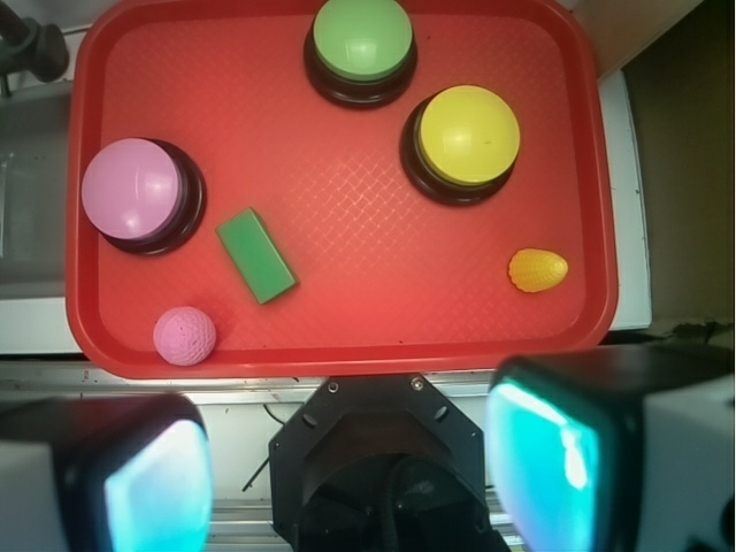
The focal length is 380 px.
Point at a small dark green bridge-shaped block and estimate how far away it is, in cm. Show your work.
Pixel: (257, 254)
Endpoints: (233, 218), (279, 295)
Size in pixels = sqrt((279 - 233)**2 + (295 - 218)**2) = 90 px
Actual size ~ 5.9 cm
Distance = focal length * actual size / size in pixels = 380 * 5.9 / 90 = 24.9 cm
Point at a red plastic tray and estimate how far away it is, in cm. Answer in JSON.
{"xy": [346, 335], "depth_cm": 27.6}
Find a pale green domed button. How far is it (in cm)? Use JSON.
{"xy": [362, 40], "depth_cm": 24.9}
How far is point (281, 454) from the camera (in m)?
0.251
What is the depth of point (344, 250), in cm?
28.1
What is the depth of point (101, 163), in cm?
24.0
